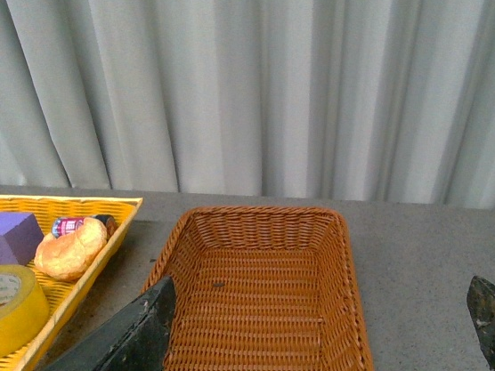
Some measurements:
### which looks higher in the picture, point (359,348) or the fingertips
The fingertips.

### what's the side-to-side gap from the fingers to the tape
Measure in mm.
Left by 299 millimeters.

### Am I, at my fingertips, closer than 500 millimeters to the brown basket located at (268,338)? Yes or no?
Yes.

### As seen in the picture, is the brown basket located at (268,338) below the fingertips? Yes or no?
Yes.

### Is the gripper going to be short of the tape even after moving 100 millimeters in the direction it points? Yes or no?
Yes.

